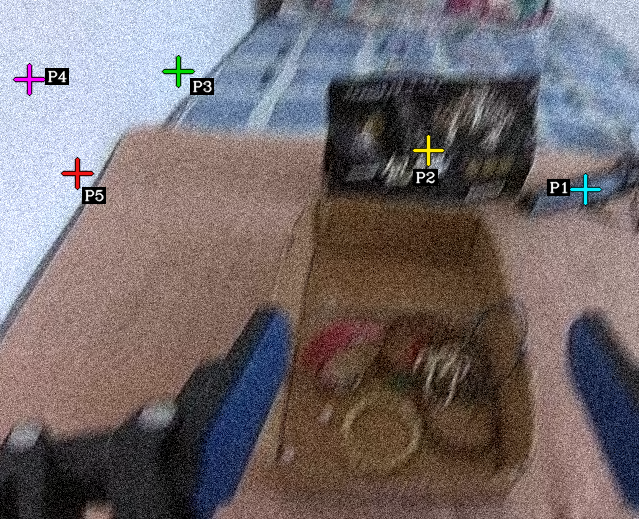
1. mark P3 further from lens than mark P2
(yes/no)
yes
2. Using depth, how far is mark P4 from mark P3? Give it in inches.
They're about 15 in apart.
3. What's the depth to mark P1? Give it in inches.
About 21 in from the camera.
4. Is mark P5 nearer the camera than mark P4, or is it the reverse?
Pretty sure it's mark P4.
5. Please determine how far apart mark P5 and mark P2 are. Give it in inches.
roughly 16 in
